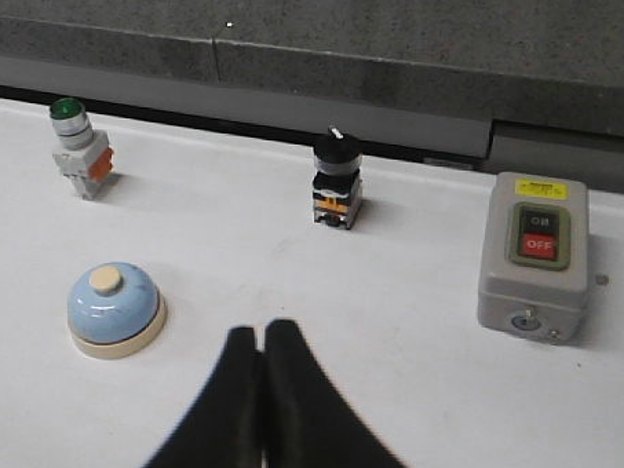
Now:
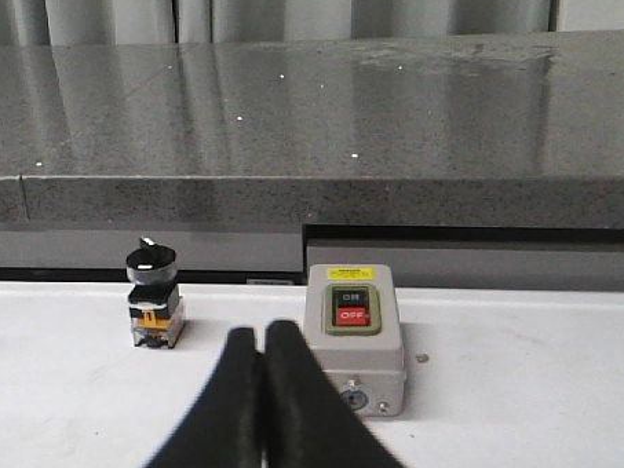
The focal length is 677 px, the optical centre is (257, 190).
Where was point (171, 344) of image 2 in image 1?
[348, 225]
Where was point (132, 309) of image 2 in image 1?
[316, 193]
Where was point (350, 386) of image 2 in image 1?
[525, 313]
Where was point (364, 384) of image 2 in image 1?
[540, 314]
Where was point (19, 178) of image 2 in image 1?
[212, 41]
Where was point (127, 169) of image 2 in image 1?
[317, 40]
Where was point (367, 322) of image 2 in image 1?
[554, 256]
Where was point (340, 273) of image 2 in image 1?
[531, 187]
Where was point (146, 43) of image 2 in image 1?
out of view
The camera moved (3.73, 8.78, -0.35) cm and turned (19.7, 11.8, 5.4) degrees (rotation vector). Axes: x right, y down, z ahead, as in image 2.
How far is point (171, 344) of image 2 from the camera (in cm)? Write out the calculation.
Same point in image 1: (348, 225)
Lens distortion: small
With the camera's turn undone = (348, 225) rotated by (-19.7, -11.8, -5.4) degrees = (223, 469)
Parallax in y = 469 - 344 = 125 px
Pixels from centre = 469 - 190 = 279 px
Depth = (focal length · move down - pixels from centre · move ahead) / parallax = (677 · 8.78 - 279 · (-0.35)) / 125 = (5944.06 - (-97.65)) / 125 = 6041.71 / 125 = 48.3 cm
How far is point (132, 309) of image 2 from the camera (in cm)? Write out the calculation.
Same point in image 1: (316, 193)
Lens distortion: small
With the camera's turn undone = (316, 193) rotated by (-19.7, -11.8, -5.4) degrees = (186, 437)
Parallax in y = 437 - 309 = 128 px
Pixels from centre = 437 - 190 = 247 px
Depth = (focal length · move down - pixels from centre · move ahead) / parallax = (677 · 8.78 - 247 · (-0.35)) / 128 = (5944.06 - (-86.45)) / 128 = 6030.51 / 128 = 47.1 cm
